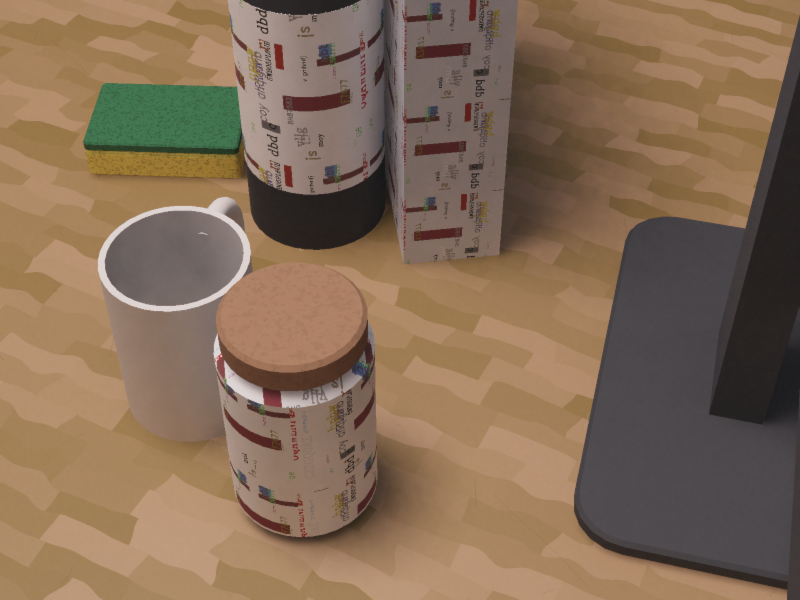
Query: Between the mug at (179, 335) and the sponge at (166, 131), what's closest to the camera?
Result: The mug is nearer.
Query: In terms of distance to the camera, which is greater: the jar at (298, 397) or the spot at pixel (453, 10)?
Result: I'd go with the spot at pixel (453, 10).
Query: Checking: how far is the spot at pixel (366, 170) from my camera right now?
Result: About 69.7 cm from the camera.
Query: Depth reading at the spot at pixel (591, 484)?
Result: Maybe 60.0 cm.
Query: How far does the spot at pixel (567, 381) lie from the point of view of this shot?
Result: Approximately 65.6 cm.
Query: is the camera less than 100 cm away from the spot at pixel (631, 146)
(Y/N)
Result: Y
